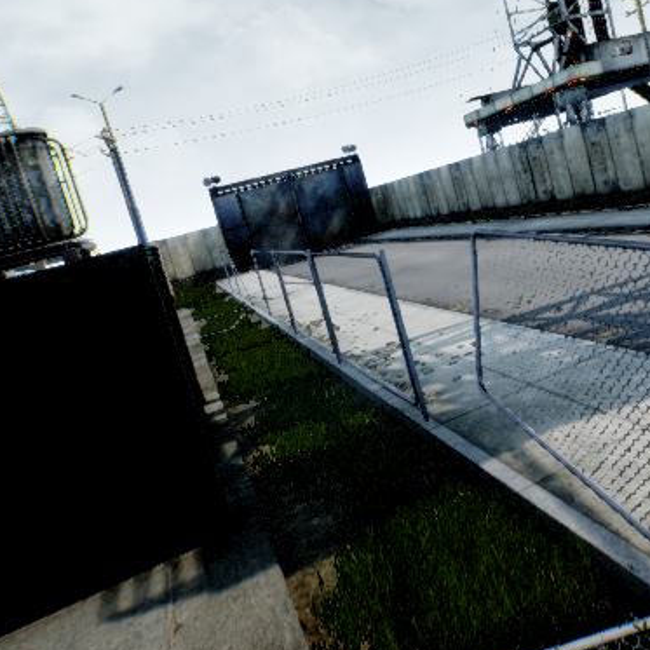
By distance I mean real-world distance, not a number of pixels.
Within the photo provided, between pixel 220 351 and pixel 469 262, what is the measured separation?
8.86 meters

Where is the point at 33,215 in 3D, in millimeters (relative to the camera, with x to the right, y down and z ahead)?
(-6846, -2749, 13845)

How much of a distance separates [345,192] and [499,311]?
30.5 m

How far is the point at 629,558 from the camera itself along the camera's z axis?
3924 millimetres

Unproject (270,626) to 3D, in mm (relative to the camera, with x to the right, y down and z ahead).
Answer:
(-363, 2191, 4551)

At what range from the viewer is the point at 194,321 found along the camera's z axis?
22.7 meters

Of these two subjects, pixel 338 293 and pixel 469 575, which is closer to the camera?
pixel 469 575

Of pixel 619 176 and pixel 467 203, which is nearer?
pixel 619 176

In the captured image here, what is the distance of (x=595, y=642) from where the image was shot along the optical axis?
3.39m

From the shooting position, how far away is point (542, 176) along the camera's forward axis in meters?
23.1

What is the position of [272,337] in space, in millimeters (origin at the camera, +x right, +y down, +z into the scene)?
(-1302, 192, 15203)

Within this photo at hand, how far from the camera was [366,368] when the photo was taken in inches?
379

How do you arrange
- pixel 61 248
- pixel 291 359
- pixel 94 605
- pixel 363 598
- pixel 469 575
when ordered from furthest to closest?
pixel 61 248
pixel 291 359
pixel 94 605
pixel 363 598
pixel 469 575

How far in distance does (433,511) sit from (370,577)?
100 centimetres

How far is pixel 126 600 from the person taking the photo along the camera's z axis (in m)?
5.53

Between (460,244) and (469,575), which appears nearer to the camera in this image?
(469,575)

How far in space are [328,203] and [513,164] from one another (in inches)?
699

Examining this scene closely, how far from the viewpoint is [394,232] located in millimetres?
37312

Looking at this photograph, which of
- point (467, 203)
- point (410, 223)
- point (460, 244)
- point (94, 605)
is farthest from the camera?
point (410, 223)

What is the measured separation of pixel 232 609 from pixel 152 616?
2.49 ft

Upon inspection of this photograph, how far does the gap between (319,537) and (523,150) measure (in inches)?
882

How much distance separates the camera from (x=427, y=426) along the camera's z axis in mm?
6945

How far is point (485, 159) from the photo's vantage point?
87.7ft
